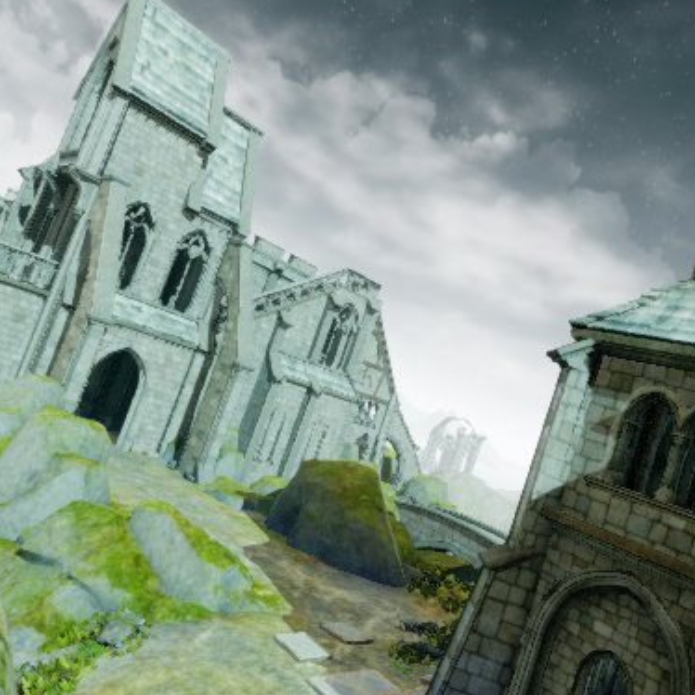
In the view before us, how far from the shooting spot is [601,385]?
1117 cm

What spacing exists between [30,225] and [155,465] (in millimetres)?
14628

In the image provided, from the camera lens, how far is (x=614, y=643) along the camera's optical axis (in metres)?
10.1

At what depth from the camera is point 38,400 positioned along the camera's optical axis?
71.8ft

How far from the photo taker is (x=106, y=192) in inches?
1033

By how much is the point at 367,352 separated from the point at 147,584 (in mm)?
31510

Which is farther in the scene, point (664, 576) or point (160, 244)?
point (160, 244)

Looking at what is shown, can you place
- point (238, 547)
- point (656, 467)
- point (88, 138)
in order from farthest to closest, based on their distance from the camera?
point (88, 138) → point (238, 547) → point (656, 467)

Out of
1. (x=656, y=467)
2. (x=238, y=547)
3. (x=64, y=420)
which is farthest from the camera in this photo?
(x=238, y=547)

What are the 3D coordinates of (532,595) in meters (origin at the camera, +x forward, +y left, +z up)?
(10.93, -3.44, -4.60)

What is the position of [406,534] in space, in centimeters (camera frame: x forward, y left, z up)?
(2553, -255, -801)

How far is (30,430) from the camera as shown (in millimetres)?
18676

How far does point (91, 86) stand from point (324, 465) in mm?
21538

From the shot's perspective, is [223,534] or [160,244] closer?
[223,534]

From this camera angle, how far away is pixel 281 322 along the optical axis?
116ft

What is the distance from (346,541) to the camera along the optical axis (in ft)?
72.9

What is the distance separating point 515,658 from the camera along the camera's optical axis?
10849 mm

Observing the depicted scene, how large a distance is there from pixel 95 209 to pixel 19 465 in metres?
12.7

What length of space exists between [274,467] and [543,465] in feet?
88.0

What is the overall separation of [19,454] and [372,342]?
30.0 metres

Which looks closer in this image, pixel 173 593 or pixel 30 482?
pixel 173 593

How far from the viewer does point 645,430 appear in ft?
43.9

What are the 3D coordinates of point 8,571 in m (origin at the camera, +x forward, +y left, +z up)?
(15.92, 8.77, -5.81)
